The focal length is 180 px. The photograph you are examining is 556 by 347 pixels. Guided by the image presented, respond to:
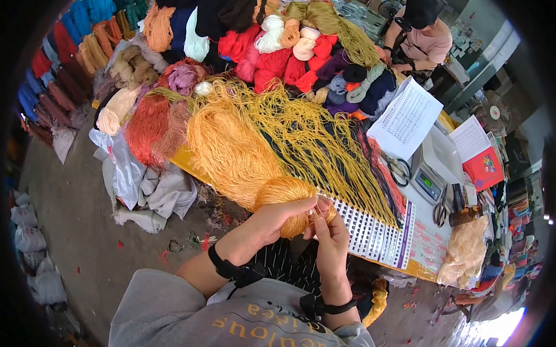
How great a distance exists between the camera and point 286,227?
0.974ft

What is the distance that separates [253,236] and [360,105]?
0.48 m

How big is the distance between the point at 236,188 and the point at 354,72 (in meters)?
0.43

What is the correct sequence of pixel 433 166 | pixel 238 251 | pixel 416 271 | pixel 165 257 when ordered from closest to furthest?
pixel 238 251
pixel 416 271
pixel 433 166
pixel 165 257

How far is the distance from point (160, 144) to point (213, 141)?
0.611 ft

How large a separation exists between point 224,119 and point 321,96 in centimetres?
29.0

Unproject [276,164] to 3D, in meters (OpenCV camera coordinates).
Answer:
(-0.005, -0.025, 0.489)

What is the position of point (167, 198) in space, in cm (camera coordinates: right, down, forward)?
(-53.3, 11.6, 74.7)

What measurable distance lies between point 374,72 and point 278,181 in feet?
1.40

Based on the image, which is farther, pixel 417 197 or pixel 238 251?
pixel 417 197

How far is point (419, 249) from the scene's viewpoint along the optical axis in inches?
18.61

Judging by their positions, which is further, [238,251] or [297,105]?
[297,105]

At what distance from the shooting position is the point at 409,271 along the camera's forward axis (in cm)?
44.1

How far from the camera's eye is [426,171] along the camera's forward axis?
543 mm

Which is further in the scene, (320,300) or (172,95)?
(172,95)

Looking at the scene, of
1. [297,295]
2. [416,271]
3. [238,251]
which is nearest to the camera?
[238,251]

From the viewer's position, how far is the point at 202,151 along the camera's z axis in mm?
451

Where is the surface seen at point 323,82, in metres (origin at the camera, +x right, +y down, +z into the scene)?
(0.131, -0.267, 0.467)

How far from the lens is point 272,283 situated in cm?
41.1

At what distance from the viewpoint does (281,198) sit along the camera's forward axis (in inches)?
10.89

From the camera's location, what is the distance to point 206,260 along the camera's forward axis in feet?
0.92

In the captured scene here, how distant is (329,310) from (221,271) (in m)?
0.23

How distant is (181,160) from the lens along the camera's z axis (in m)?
0.46
